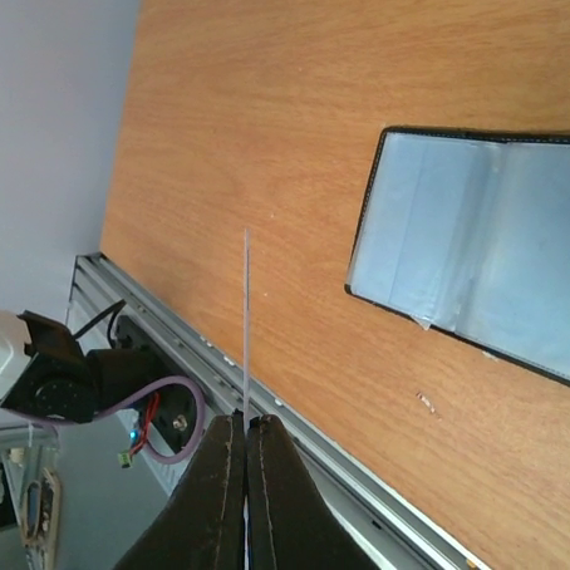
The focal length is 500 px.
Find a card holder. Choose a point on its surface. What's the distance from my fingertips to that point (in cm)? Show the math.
Where the fingertips would meet: at (245, 440), depth ≈ 9.5 cm
Card holder: at (481, 224), depth ≈ 23.7 cm
Forward = object depth - fingertip depth = 23.7 - 9.5 = 14.2 cm
Right of the fingertips ≈ 11.5 cm
Down from the fingertips ≈ -5.4 cm
Distance = √(forward² + right² + down²) = √(14.2² + 11.5² + (-5.4)²) = 19.1 cm
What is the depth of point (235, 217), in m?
0.43
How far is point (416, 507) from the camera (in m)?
0.27
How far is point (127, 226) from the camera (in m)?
0.62
